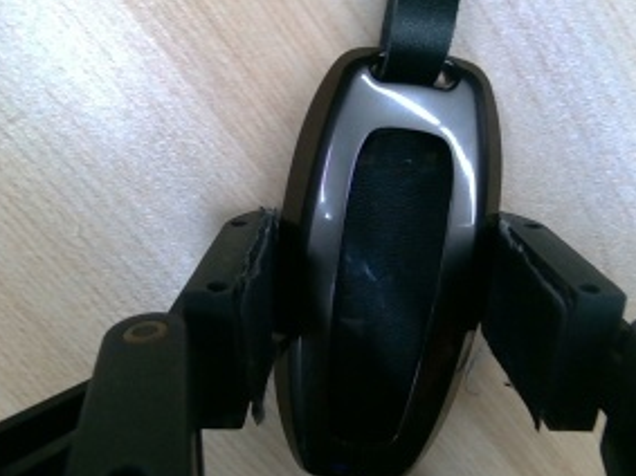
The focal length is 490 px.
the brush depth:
no brush visible
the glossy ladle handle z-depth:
no glossy ladle handle in view
